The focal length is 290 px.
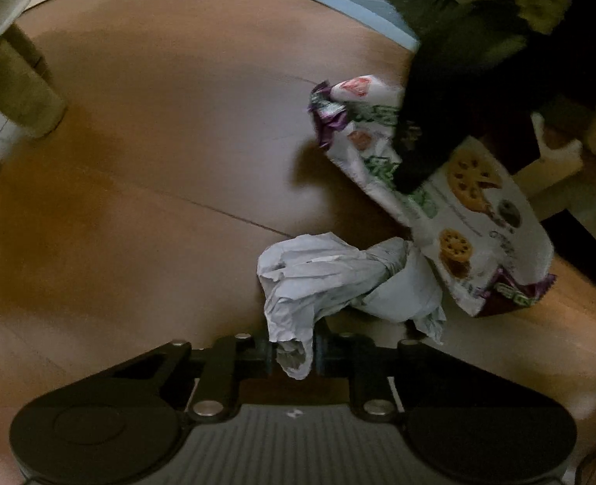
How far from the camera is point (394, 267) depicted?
148 mm

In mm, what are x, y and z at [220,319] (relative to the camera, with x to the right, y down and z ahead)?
(-46, 46, 165)

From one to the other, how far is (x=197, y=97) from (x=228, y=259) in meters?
0.138

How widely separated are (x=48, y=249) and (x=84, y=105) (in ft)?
0.442

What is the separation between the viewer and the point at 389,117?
0.147 m

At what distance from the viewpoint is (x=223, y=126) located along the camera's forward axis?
0.660ft

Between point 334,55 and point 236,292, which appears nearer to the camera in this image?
point 236,292

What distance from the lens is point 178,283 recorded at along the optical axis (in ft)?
0.550

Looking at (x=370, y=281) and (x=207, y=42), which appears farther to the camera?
(x=207, y=42)

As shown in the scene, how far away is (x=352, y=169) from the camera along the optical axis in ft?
0.546

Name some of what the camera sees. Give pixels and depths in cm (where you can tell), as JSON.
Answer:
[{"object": "furniture leg", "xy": [23, 90]}, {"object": "brown wooden floor", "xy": [161, 180], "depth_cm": 18.3}]

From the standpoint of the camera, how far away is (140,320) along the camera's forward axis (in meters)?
0.157

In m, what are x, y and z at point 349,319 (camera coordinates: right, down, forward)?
(0.030, 0.044, 0.161)

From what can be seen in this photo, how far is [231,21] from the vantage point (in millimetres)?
241

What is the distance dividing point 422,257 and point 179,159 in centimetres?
17.2

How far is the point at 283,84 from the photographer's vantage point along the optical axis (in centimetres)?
22.2

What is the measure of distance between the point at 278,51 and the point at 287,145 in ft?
0.382

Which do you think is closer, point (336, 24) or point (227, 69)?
point (227, 69)
